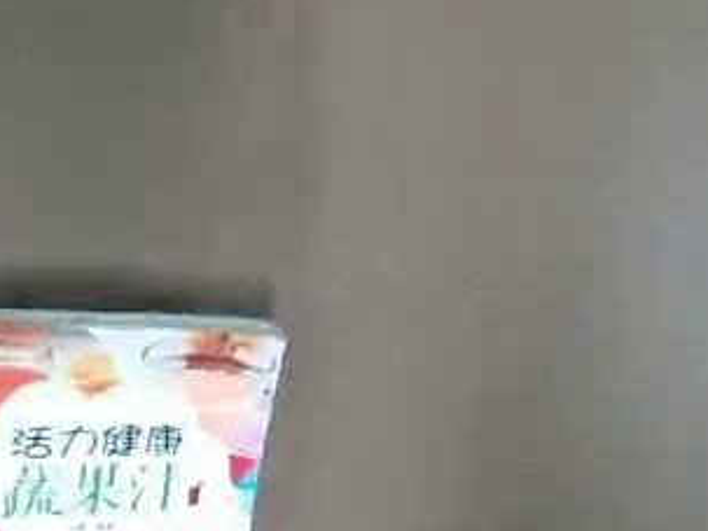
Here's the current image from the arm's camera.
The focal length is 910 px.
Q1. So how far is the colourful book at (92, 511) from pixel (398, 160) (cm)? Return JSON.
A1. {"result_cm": 24.5}

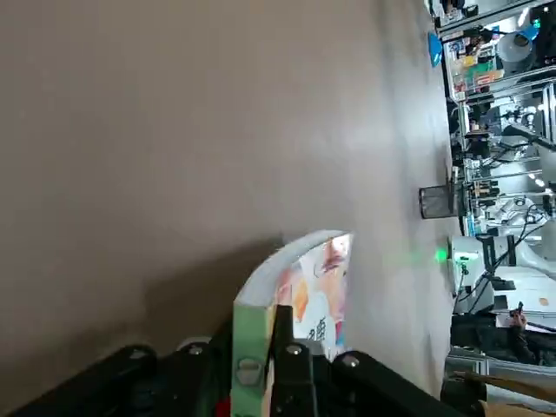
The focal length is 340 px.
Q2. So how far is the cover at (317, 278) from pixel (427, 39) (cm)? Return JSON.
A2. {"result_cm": 139.4}

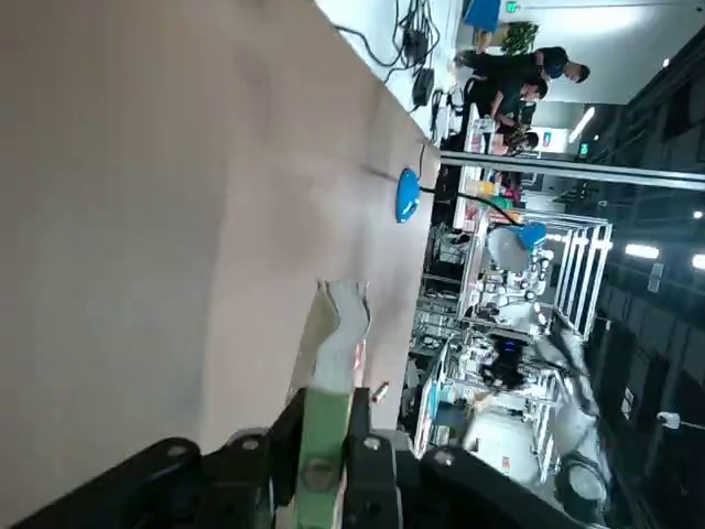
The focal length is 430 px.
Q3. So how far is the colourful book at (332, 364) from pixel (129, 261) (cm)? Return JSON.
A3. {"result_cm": 24.4}

